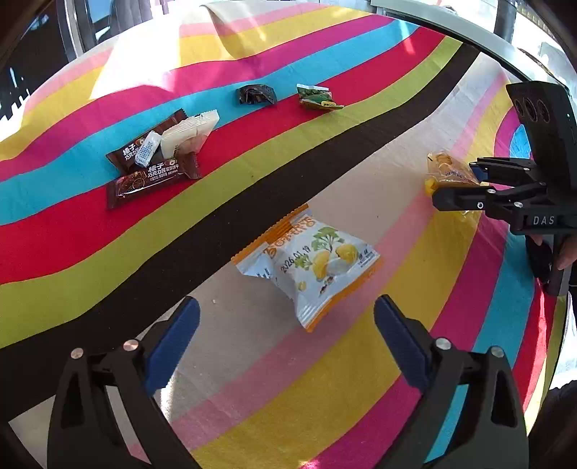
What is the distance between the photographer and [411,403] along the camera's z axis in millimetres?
89

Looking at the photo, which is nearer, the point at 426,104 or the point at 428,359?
the point at 428,359

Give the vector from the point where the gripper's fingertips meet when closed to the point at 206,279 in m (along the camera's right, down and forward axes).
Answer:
(-0.053, -0.007, 0.005)

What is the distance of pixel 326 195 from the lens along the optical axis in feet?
0.561

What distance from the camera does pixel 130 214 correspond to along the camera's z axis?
0.162m

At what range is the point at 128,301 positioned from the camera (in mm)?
125

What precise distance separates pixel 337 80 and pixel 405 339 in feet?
1.176

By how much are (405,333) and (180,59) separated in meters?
0.332

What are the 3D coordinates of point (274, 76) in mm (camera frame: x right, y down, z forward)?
(-20, -243, 274)

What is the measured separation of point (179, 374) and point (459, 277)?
0.203 metres

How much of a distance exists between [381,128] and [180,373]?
30.3cm

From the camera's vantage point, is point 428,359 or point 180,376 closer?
point 428,359

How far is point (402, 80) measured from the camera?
0.289 metres

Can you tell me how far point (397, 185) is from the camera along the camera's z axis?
177mm

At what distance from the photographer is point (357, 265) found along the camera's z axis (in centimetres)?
10.2

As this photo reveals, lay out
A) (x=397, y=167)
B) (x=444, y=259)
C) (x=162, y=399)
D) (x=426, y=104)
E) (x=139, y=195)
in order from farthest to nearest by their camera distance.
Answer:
(x=426, y=104)
(x=397, y=167)
(x=139, y=195)
(x=444, y=259)
(x=162, y=399)

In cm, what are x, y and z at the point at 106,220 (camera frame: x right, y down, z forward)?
(-16.6, -1.5, 15.2)

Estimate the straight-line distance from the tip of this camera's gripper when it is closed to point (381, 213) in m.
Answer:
0.095

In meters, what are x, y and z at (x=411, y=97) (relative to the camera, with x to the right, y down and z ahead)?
(0.211, -0.237, 0.281)

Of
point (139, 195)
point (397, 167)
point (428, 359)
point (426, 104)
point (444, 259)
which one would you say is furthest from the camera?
point (426, 104)

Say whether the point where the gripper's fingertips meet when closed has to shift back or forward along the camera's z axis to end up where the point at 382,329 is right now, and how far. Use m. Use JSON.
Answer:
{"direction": "back", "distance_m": 0.035}

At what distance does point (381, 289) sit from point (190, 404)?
0.138m

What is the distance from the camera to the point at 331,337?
0.116 metres

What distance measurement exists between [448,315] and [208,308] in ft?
0.525

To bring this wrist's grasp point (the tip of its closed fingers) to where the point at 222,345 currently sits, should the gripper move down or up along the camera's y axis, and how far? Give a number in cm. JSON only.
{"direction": "down", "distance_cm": 2.8}

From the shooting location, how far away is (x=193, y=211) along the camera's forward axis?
0.166m

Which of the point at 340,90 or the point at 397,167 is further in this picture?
the point at 340,90
